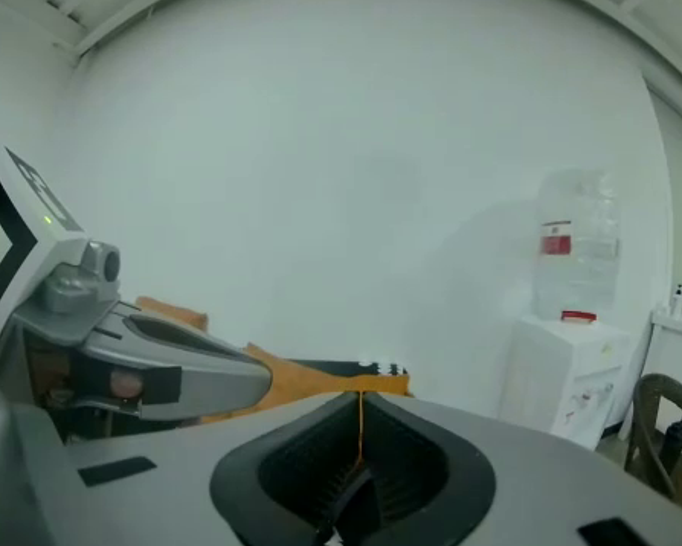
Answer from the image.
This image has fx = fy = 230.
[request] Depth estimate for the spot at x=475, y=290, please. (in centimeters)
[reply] 73.2 cm.
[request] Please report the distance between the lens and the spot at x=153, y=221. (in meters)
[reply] 0.902 m.
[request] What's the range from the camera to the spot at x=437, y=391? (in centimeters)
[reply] 77.4 cm.
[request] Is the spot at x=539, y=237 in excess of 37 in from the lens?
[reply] No.
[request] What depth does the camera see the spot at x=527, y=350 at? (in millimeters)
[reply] 604 mm.
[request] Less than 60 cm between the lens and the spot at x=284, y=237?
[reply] No.
